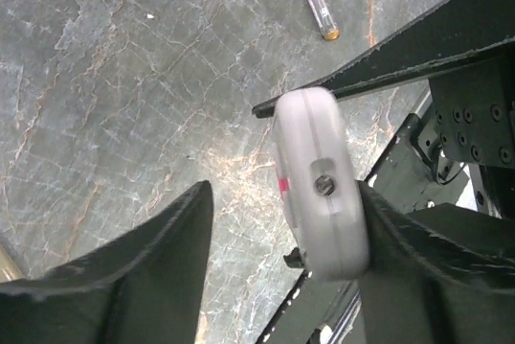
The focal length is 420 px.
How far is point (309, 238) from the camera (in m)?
0.106
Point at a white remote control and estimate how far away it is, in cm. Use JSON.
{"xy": [324, 217], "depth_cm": 10.5}
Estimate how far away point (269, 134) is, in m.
0.325
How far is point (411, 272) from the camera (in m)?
0.079
